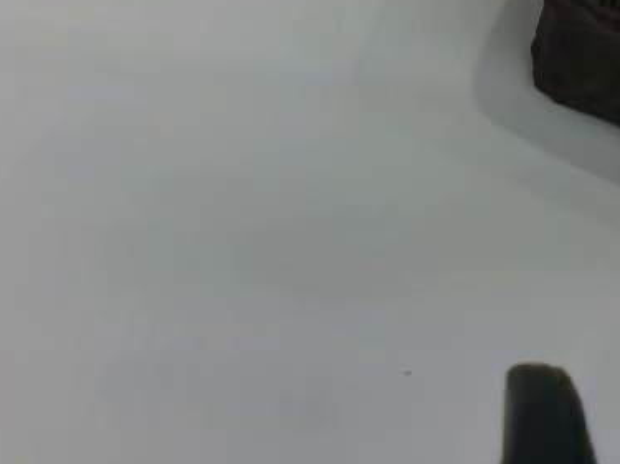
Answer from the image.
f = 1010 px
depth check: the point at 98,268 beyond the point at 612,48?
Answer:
Yes
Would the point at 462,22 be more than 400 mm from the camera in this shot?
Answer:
Yes
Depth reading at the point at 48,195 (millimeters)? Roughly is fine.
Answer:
503
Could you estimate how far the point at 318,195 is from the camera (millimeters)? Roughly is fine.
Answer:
512
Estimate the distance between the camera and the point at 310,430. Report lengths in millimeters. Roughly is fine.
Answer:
468
